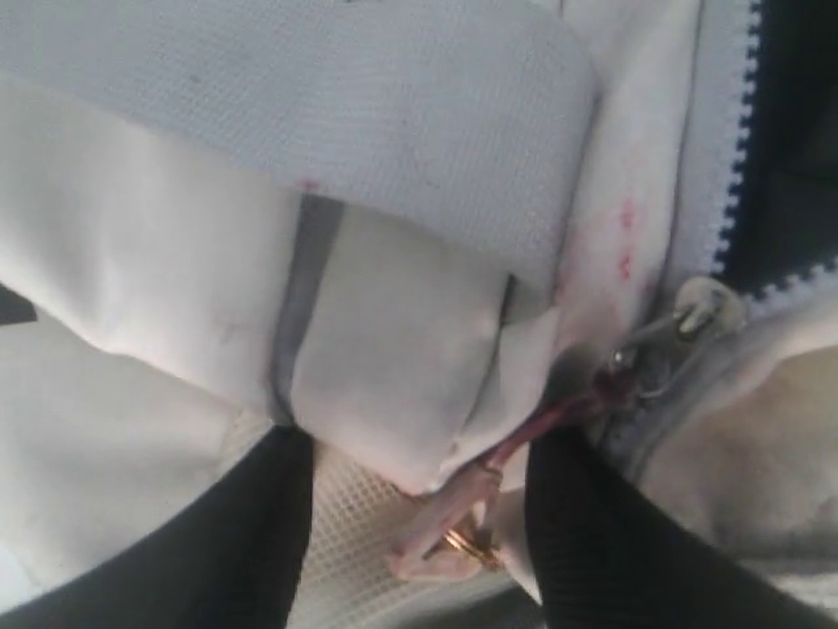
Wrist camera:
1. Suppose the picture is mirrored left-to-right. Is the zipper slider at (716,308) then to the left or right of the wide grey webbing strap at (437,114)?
left
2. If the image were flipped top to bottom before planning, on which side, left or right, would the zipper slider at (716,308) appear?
right
